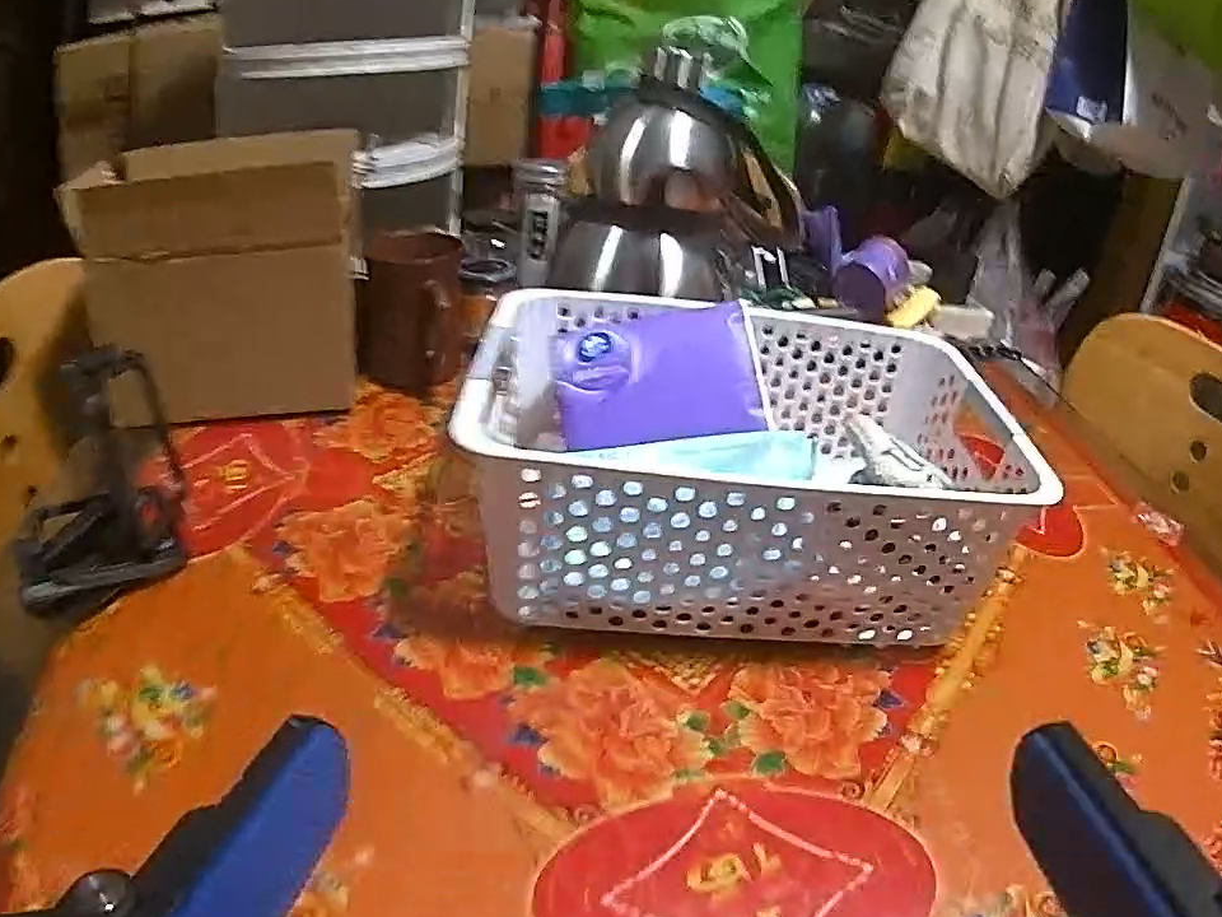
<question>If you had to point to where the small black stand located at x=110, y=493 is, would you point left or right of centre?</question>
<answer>left</answer>
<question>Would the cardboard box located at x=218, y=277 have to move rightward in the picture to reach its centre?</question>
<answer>yes</answer>
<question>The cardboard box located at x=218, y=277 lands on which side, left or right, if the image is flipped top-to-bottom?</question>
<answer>left</answer>
